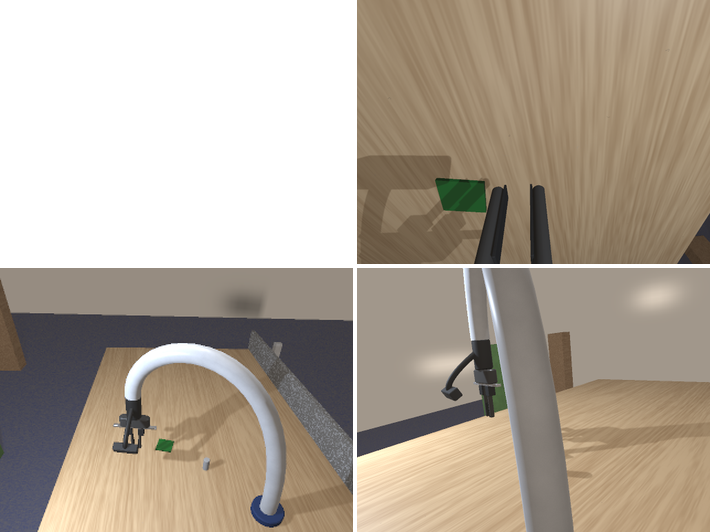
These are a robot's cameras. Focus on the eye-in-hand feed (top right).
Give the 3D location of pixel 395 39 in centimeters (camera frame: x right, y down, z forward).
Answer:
(-10.3, -7.0, 11.5)

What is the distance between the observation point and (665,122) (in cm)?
15.1

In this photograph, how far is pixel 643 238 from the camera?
254 mm

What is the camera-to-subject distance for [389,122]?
0.485 ft

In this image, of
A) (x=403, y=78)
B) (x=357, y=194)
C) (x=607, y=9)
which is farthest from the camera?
(x=357, y=194)

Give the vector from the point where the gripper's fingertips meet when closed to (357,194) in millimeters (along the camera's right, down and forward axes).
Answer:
(-217, 45, 102)

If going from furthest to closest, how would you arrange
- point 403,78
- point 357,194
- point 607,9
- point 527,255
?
point 527,255 → point 357,194 → point 403,78 → point 607,9

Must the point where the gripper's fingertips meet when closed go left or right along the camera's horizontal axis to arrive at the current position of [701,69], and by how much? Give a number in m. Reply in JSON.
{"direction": "right", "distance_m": 0.148}

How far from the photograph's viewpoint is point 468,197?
7.70 inches

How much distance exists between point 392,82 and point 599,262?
1.373 feet

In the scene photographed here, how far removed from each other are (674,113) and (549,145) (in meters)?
0.123

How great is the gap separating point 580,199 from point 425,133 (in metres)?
0.199

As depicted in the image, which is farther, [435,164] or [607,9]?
[435,164]

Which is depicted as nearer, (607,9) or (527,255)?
(607,9)

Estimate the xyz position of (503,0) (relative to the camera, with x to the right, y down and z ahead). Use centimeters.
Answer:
(-2.1, -9.0, 10.5)

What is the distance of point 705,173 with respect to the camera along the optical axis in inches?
7.28

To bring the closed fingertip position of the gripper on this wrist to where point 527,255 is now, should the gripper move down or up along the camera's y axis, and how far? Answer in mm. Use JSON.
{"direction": "down", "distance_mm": 189}

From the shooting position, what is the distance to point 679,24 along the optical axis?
0.112 meters

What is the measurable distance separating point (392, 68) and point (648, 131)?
0.238 m

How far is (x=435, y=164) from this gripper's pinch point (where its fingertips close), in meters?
0.129

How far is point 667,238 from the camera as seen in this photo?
0.256m

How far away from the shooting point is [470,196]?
0.194 metres

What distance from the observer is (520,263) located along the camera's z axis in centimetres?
29.4

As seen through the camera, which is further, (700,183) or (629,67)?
(700,183)

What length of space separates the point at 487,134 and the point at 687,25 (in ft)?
0.603

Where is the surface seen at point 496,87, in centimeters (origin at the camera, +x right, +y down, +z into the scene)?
(-3.2, -3.9, 13.3)

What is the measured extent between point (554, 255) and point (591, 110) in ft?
0.918
